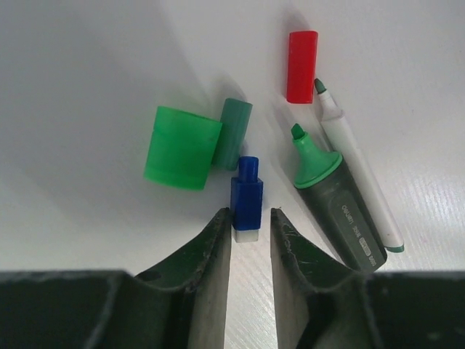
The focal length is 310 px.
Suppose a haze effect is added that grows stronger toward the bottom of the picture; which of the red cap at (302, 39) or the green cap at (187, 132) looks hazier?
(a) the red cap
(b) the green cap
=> (b)
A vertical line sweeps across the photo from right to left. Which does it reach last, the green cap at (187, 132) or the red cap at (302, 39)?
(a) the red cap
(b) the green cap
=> (b)
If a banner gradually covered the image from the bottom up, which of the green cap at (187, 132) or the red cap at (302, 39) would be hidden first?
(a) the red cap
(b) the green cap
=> (b)
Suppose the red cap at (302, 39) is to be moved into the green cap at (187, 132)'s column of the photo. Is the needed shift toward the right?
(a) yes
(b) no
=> (b)
